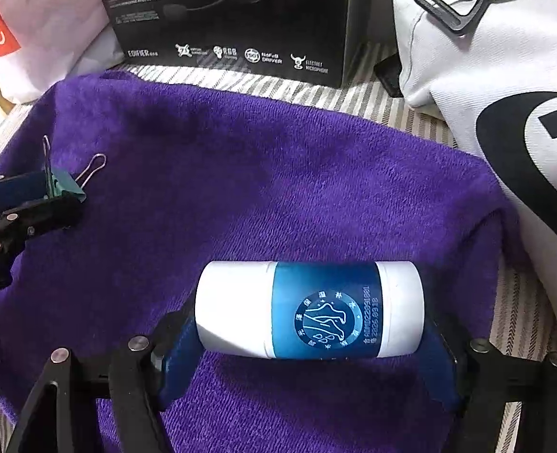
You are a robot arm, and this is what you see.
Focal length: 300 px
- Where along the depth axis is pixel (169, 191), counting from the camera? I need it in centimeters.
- 15.4cm
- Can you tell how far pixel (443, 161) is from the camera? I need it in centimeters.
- 10.7cm
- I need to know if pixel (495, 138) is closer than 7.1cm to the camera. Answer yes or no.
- no
